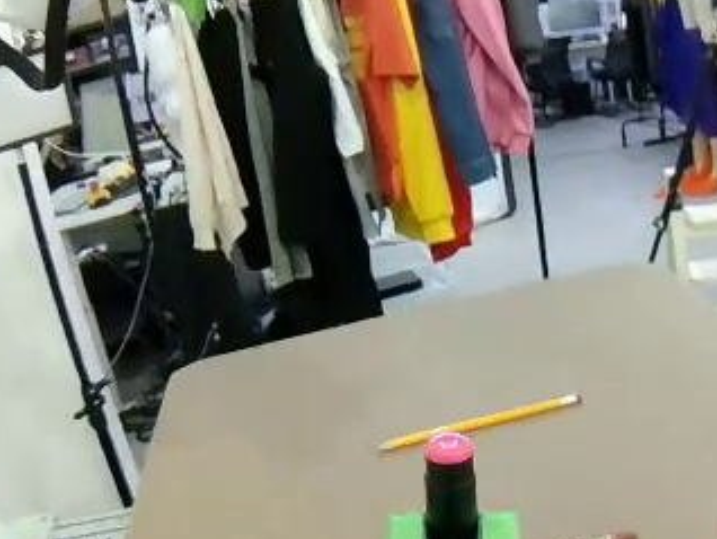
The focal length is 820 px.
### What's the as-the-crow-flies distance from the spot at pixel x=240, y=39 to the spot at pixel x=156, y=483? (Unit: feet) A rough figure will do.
5 ft.

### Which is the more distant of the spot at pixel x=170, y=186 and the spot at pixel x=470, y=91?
The spot at pixel x=170, y=186.

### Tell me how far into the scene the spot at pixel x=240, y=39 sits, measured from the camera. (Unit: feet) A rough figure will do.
6 ft.

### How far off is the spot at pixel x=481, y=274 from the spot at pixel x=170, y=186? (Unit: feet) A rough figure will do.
5 ft.

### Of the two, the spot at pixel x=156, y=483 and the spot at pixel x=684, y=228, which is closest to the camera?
The spot at pixel x=156, y=483.

